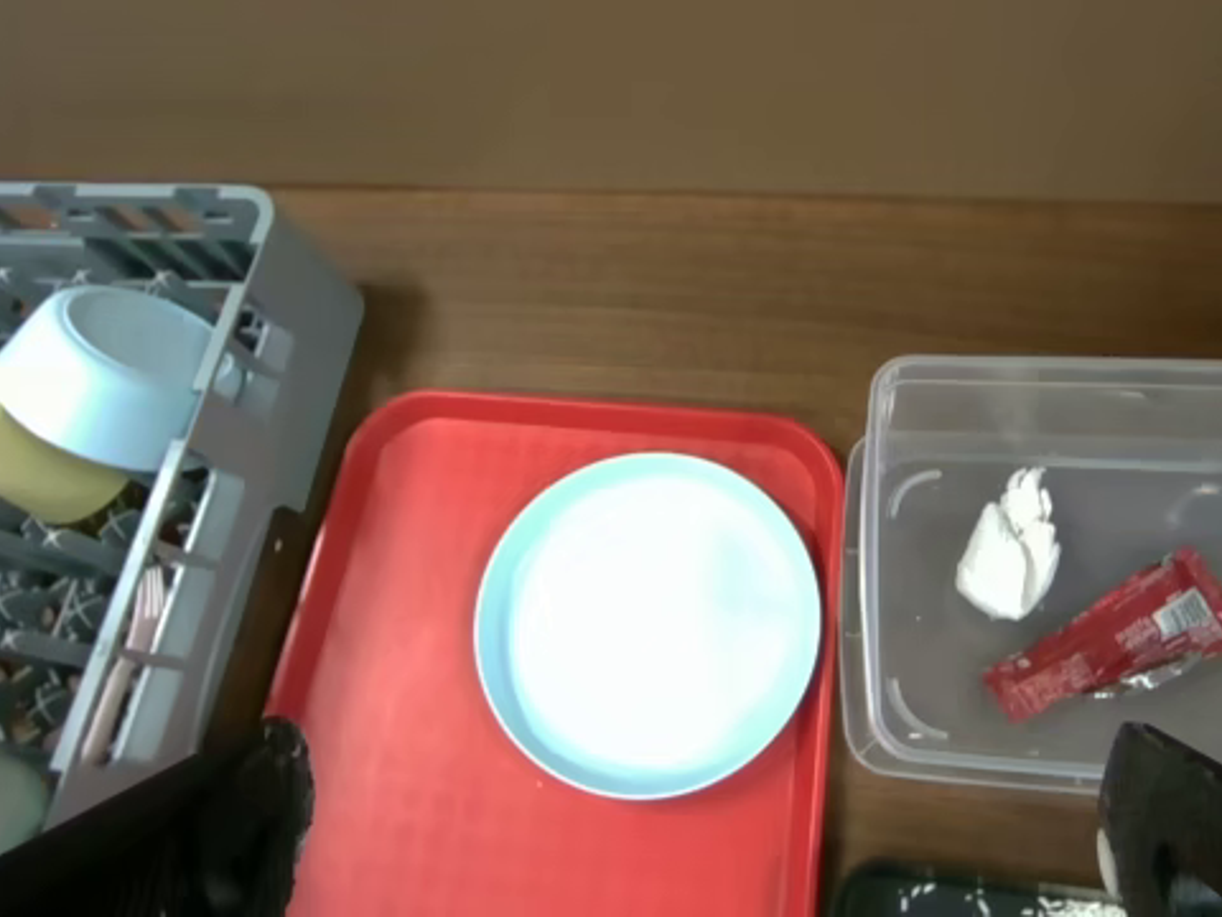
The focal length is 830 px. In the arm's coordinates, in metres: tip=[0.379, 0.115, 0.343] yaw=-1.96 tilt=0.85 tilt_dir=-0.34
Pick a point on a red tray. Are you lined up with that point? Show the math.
Red tray: pixel (454, 831)
Going straight down, the gripper lands at: (752, 808)
Error right in the image: about -0.154 m
Error up in the image: about -0.011 m
Image right, in the arm's axes = (cos(yaw), sin(yaw)) = (cos(-1.96), sin(-1.96)) = (-0.379, -0.925)
Image up, in the arm's axes = (-sin(yaw), cos(yaw)) = (0.925, -0.379)
Move = error right * image right + error up * image up = -0.154 * (-0.379, -0.925) + (-0.011) * (0.925, -0.379) = (0.048, 0.147) m
Target = tip + move = (0.379, 0.115) + (0.048, 0.147) = (0.427, 0.262) m
Distance to move = sqrt(0.048^2 + 0.147^2) = 0.155 m
Lined up (within 0.02 m)? 0.155 >= 0.02, so no
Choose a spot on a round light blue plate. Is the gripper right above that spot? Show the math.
Round light blue plate: pixel (647, 607)
Going straight down, the gripper lands at: (752, 808)
Error right in the image: about -0.056 m
Error up in the image: about 0.103 m
Image right, in the arm's axes = (cos(yaw), sin(yaw)) = (cos(-1.96), sin(-1.96)) = (-0.379, -0.925)
Image up, in the arm's axes = (-sin(yaw), cos(yaw)) = (0.925, -0.379)
Move = error right * image right + error up * image up = -0.056 * (-0.379, -0.925) + 0.103 * (0.925, -0.379) = (0.116, 0.013) m
Target = tip + move = (0.379, 0.115) + (0.116, 0.013) = (0.495, 0.128) m
Distance to move = sqrt(0.116^2 + 0.013^2) = 0.117 m
Lined up (within 0.02 m)? 0.117 >= 0.02, so no
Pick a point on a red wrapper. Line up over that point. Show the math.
Red wrapper: pixel (1167, 620)
Going straight down, the gripper lands at: (752, 808)
Error right in the image: about 0.211 m
Error up in the image: about 0.087 m
Image right, in the arm's axes = (cos(yaw), sin(yaw)) = (cos(-1.96), sin(-1.96)) = (-0.379, -0.925)
Image up, in the arm's axes = (-sin(yaw), cos(yaw)) = (0.925, -0.379)
Move = error right * image right + error up * image up = 0.211 * (-0.379, -0.925) + 0.087 * (0.925, -0.379) = (0.001, -0.228) m
Target = tip + move = (0.379, 0.115) + (0.001, -0.228) = (0.380, -0.113) m
Distance to move = sqrt(0.001^2 + (-0.228)^2) = 0.228 m
Lined up already (within 0.02 m)? 0.228 >= 0.02, so no
